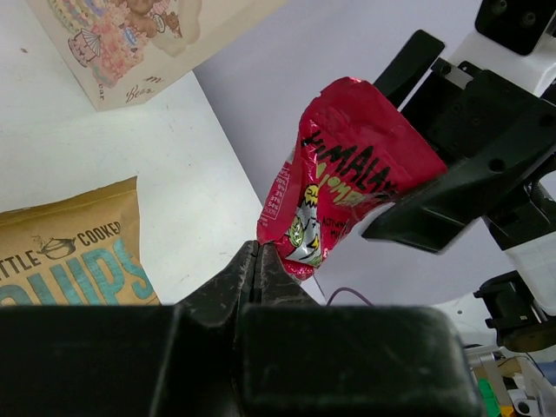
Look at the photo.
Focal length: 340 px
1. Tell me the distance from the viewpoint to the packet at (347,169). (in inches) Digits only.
6.1
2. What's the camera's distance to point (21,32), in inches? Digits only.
15.1
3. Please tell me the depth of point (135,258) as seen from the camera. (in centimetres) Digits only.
28.7
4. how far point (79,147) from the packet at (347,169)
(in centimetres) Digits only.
36.0
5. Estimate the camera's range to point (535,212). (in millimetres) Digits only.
287
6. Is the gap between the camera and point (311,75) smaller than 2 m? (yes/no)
yes
